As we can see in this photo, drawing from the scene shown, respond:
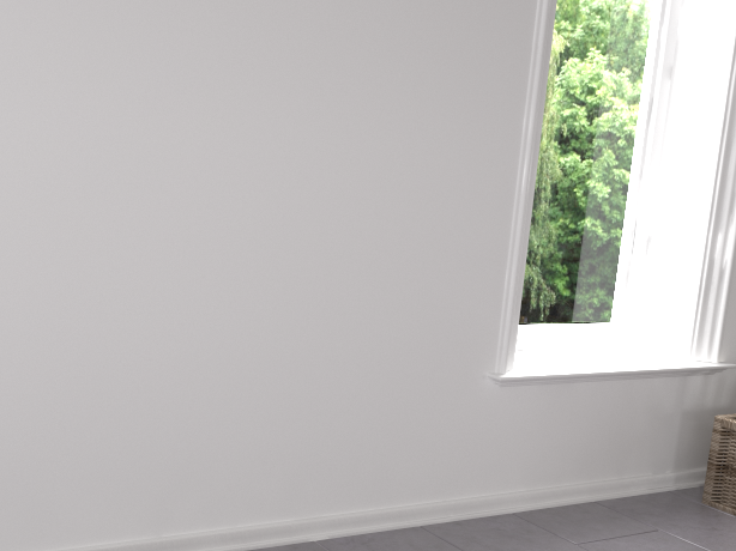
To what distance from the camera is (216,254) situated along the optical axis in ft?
7.26

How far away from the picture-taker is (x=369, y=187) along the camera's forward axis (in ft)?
7.91

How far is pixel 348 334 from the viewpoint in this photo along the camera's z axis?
7.99 feet

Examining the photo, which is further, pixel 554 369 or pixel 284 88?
pixel 554 369

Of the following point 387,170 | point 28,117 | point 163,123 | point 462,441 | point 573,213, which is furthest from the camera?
point 573,213

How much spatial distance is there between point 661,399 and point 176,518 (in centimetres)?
152

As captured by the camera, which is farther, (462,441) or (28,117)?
(462,441)

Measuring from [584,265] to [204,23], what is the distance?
154 cm

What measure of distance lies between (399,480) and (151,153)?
1.02 meters

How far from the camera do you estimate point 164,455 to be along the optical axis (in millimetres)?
2210

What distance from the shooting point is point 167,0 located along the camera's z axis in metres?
2.08

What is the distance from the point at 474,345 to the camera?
105 inches

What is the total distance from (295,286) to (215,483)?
47 centimetres

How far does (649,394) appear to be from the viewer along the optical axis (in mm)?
3060

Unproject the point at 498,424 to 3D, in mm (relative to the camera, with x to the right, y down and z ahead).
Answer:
(333, 384, 2744)

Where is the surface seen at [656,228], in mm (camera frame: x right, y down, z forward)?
(868, -141, 3293)

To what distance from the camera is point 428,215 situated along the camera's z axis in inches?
99.1

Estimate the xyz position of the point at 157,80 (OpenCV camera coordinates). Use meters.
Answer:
(-0.41, -0.38, 2.09)

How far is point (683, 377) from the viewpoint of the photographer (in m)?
3.13

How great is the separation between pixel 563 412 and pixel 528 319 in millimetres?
353

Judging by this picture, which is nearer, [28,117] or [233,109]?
[28,117]

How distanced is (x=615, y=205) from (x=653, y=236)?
16 cm

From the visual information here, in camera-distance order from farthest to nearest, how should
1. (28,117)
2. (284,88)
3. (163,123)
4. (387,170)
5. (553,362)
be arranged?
(553,362) → (387,170) → (284,88) → (163,123) → (28,117)
